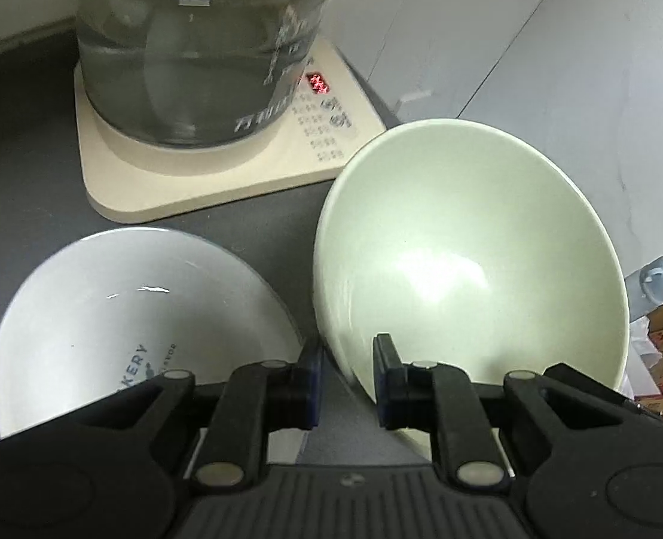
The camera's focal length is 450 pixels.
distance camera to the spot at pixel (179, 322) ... 9.6 inches
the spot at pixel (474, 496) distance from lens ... 2.2 inches
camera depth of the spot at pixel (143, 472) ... 2.3 inches
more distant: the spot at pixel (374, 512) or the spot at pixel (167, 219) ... the spot at pixel (167, 219)
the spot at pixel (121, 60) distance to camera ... 7.4 inches
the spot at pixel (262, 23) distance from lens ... 7.3 inches
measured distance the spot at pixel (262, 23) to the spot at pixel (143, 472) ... 7.6 inches
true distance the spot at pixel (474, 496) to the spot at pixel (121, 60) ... 9.0 inches
